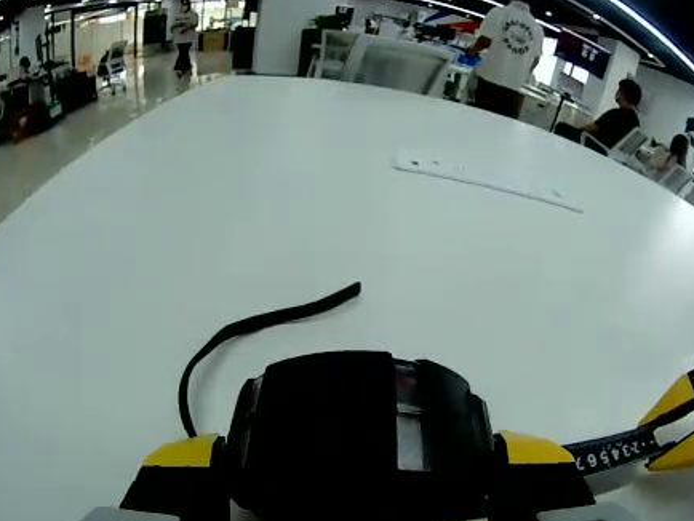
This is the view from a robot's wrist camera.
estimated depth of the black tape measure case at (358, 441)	2.8 in
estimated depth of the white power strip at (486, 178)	16.8 in
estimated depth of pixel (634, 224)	17.4 in
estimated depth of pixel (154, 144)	15.3 in
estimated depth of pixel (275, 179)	13.2 in
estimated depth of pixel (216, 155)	14.5 in
